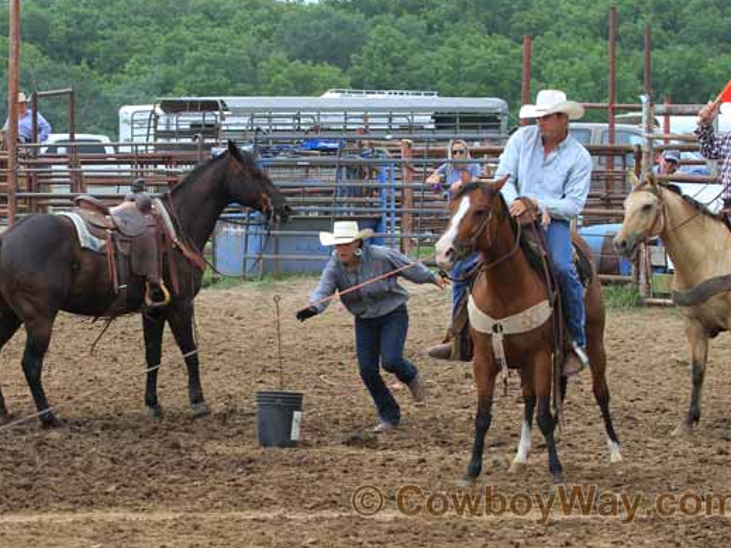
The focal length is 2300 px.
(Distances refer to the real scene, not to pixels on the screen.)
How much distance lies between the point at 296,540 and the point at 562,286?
3025mm

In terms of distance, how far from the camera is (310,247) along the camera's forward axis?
2770 cm

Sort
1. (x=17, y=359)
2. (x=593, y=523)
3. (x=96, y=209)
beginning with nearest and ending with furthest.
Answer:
(x=593, y=523) < (x=96, y=209) < (x=17, y=359)

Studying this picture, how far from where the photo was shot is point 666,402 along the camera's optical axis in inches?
654

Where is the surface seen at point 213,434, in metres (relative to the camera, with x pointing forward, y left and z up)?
(14.60, 0.97, -1.02)

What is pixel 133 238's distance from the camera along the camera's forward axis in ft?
51.4

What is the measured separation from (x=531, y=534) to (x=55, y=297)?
5.73m

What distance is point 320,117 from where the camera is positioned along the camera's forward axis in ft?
135

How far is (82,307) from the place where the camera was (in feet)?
51.6

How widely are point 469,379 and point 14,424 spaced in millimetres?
4737

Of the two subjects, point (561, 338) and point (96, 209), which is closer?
point (561, 338)

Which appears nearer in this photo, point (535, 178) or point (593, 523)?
point (593, 523)

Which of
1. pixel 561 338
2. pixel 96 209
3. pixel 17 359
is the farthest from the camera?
pixel 17 359

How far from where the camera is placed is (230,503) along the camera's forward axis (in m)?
11.3

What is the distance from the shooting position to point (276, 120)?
45369 mm

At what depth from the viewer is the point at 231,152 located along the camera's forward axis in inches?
670

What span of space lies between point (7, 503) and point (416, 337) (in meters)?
10.1

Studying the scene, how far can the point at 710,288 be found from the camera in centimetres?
1521

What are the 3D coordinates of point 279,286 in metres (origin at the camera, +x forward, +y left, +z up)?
(25.92, 0.97, -0.14)

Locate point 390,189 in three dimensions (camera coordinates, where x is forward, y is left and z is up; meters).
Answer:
(28.20, -0.31, 1.04)

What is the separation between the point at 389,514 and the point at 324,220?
17037mm

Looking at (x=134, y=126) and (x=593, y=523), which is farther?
(x=134, y=126)

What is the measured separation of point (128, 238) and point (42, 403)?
52.5 inches
